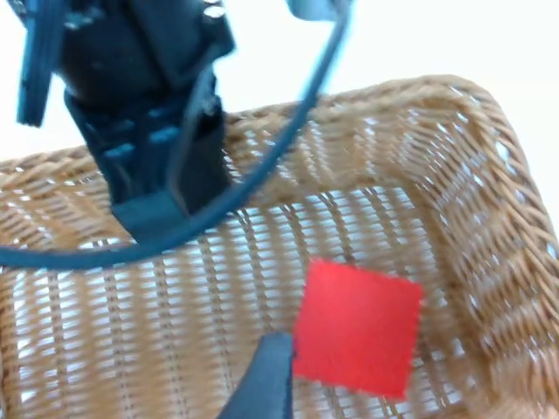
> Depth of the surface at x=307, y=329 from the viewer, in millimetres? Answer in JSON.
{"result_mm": 223}
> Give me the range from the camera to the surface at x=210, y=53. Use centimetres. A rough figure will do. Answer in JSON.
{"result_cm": 22}
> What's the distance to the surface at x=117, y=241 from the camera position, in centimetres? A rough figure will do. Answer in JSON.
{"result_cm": 34}
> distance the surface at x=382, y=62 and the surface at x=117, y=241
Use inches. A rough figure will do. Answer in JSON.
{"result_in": 10}
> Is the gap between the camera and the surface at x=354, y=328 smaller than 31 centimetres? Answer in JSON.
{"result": true}
